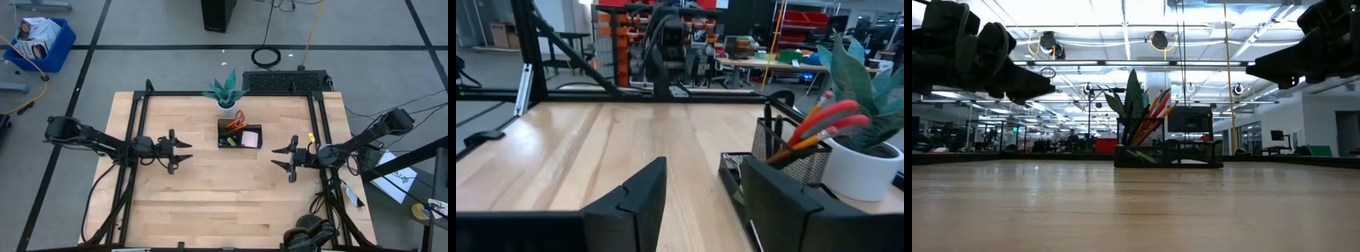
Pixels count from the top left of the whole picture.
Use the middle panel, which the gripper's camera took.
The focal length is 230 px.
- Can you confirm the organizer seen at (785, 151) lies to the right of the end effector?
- yep
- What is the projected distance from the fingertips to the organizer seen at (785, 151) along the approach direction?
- 15.1 centimeters
